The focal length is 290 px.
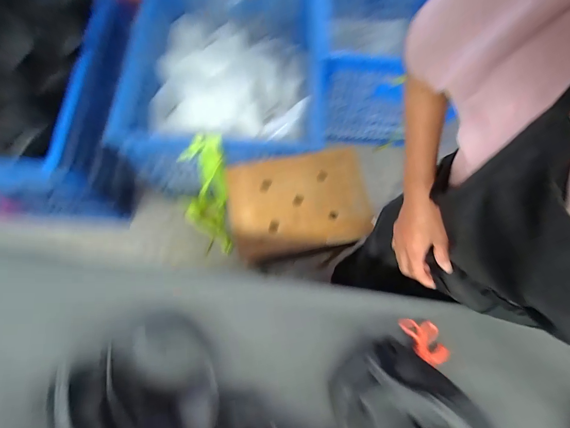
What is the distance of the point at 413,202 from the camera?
1.317ft

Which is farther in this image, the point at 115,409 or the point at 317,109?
the point at 317,109

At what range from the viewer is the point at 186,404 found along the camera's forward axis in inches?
13.30

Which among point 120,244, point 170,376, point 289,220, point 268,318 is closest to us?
point 170,376

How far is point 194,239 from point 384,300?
3.391ft

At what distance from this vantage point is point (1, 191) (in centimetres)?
102.7

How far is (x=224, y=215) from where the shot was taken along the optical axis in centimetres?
126.0

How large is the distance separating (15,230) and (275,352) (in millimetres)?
1250

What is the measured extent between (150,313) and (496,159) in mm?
415

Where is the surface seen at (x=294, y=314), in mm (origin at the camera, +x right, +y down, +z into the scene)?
(13, 143, 416)

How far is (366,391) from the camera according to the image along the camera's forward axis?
32.5 cm

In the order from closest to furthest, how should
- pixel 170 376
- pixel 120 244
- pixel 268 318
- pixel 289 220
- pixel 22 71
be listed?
pixel 170 376 < pixel 268 318 < pixel 289 220 < pixel 22 71 < pixel 120 244

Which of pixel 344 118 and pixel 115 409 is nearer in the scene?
pixel 115 409

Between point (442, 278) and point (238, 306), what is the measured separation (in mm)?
311

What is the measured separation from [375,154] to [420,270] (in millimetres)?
1125

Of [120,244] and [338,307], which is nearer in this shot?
[338,307]

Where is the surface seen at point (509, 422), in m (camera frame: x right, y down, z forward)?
(0.296, 0.274, 0.387)

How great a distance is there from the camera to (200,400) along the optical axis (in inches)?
13.39

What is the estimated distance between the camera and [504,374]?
42.2 centimetres

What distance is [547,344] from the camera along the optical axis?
0.437m

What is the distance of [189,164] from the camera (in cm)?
107.0

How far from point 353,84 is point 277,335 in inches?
40.87

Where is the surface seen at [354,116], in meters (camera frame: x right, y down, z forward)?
(0.312, -0.434, 1.313)
